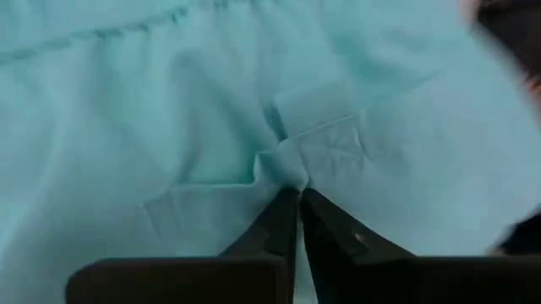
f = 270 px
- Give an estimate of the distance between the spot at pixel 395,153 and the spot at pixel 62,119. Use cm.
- 14.2 cm
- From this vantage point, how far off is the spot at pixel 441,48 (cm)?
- 13.9 cm
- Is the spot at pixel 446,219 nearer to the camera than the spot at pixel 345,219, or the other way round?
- the spot at pixel 345,219
